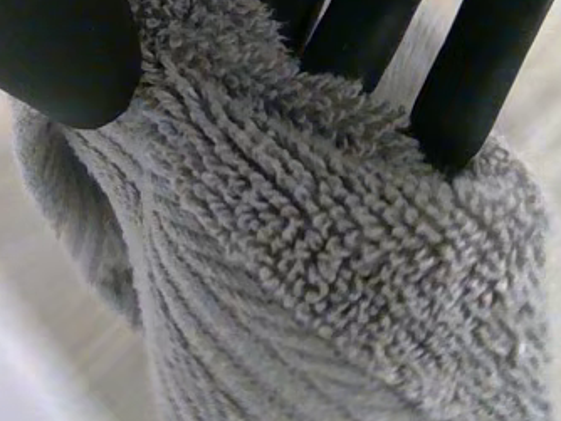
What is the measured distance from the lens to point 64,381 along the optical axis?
0.598 m

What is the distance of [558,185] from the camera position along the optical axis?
0.520 m

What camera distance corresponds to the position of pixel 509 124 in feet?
1.776

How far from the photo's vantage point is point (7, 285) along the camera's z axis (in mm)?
635
